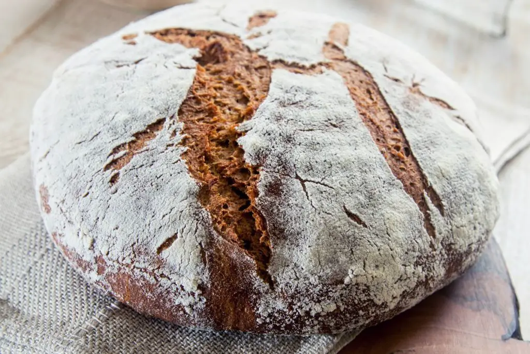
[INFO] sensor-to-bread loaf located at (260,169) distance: 0.364 m
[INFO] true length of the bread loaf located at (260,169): 0.240 m
